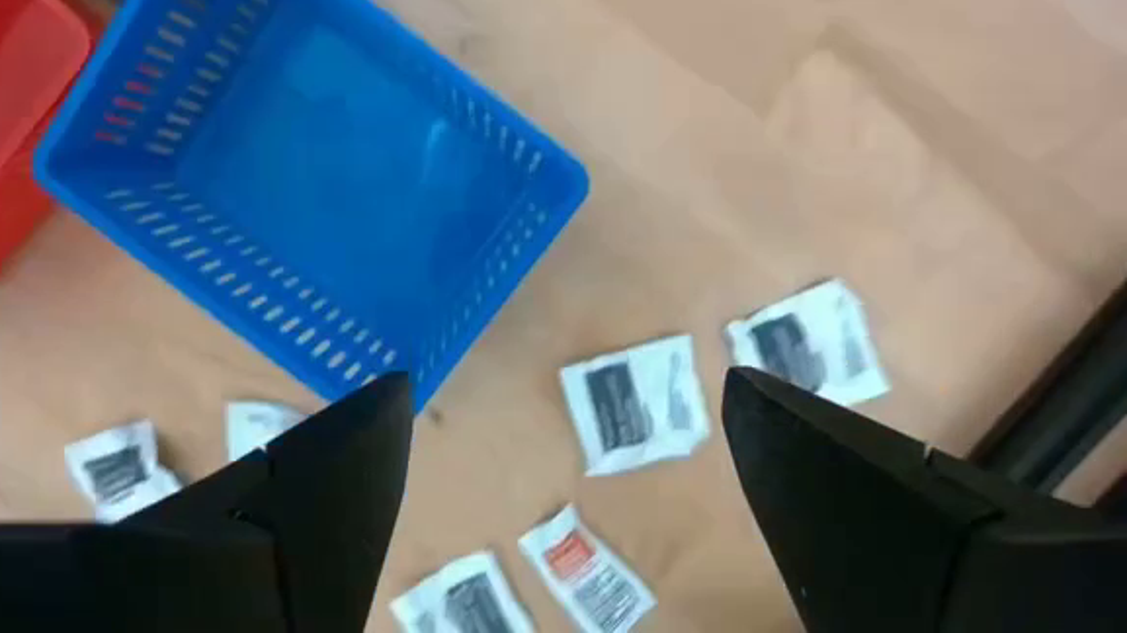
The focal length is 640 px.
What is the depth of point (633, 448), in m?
0.27
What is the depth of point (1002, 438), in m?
0.26
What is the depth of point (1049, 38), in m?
0.23
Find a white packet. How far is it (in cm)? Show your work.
Position in the image: (600, 590)
Opposite edges: (557, 597), (612, 553)
Span in pixels = √((612 - 557)² + (597 - 553)²) = 70 px
Real span ≈ 3.2 cm
Depth = focal length × real span / span in pixels = 640 × 3.2 / 70 = 29.3 cm
